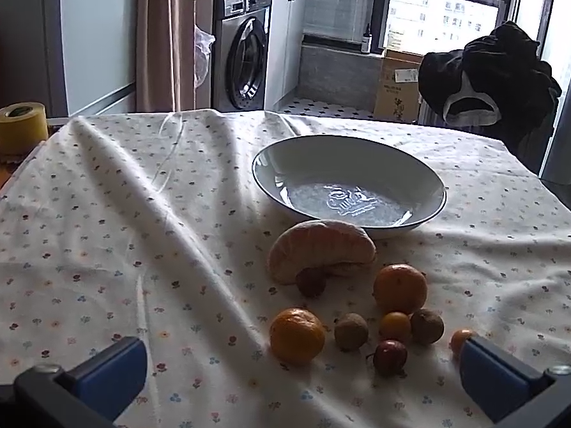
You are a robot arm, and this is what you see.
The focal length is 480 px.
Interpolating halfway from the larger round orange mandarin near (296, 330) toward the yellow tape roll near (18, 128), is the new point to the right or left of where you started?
left
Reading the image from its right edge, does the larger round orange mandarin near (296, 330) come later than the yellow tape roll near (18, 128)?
no
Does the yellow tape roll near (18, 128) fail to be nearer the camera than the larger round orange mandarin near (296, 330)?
yes
